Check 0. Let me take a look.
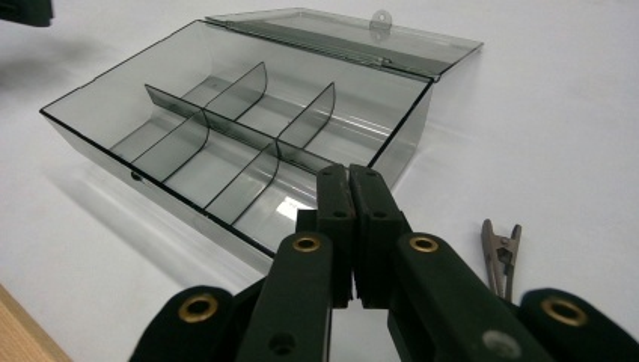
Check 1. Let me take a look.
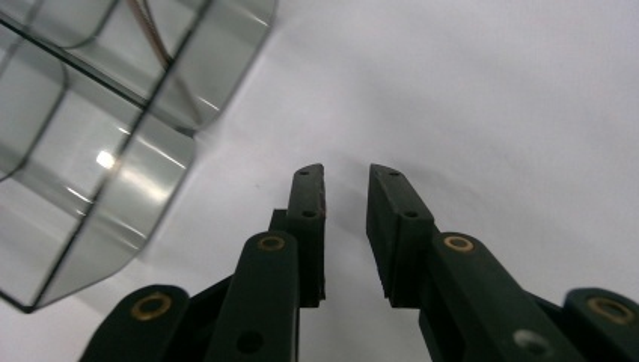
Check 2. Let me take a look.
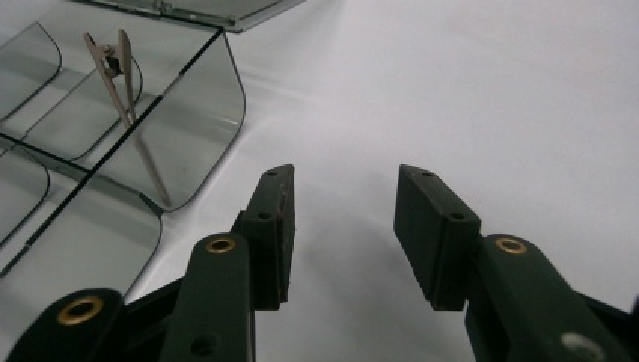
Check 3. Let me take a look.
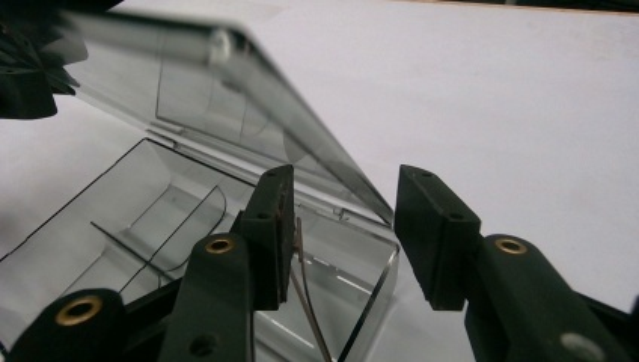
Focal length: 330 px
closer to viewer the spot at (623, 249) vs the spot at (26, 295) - the spot at (623, 249)
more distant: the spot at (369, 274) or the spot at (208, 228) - the spot at (208, 228)
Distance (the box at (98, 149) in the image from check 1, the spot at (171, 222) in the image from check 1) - 4.1 cm
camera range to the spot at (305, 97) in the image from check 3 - 28.7 cm
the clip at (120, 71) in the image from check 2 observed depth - 13.6 cm
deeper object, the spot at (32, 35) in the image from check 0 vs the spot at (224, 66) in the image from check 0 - the spot at (32, 35) in the image from check 0
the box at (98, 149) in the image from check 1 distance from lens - 13.0 cm
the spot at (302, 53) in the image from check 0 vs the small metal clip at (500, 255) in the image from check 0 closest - the small metal clip at (500, 255) in the image from check 0
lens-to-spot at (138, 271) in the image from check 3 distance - 20.3 cm
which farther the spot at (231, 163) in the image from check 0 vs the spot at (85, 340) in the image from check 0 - the spot at (231, 163) in the image from check 0
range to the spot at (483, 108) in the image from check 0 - 21.5 cm
